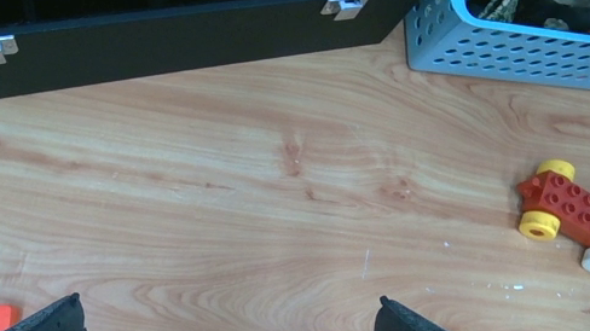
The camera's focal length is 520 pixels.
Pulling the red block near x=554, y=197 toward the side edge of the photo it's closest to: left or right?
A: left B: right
B
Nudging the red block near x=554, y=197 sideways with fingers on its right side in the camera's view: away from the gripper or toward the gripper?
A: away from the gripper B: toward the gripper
B
